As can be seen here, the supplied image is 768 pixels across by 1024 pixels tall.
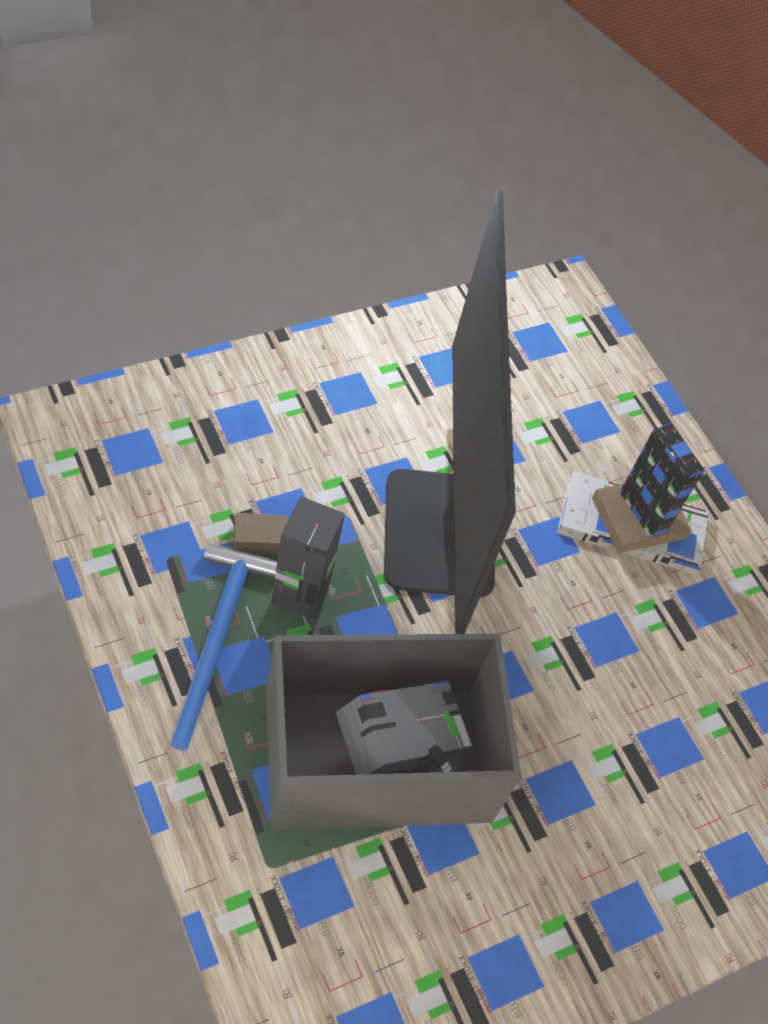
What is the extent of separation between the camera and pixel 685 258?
3.682 metres

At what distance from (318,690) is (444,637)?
0.215 m

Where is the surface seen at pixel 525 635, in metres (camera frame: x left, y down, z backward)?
(-0.211, 0.184, -1.881)

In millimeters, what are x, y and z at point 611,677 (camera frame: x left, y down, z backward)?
(-336, 244, -1863)

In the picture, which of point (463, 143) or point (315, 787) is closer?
point (315, 787)

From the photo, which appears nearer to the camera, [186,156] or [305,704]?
[305,704]

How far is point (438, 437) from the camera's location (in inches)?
81.13

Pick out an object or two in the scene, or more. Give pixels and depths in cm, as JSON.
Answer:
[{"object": "box", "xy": [258, 533], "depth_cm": 187.1}]

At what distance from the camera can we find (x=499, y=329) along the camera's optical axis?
1596 millimetres

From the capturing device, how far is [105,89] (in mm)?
3720

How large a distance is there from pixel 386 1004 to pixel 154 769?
42.6 centimetres

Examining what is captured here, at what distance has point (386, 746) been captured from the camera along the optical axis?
5.220 ft

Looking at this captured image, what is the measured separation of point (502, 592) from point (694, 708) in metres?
0.329

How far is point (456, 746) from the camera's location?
1656mm

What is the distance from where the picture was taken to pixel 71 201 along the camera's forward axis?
3454mm

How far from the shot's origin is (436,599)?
1.893 m

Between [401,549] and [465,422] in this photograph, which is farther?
[401,549]

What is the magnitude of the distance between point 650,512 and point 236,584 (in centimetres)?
63.7
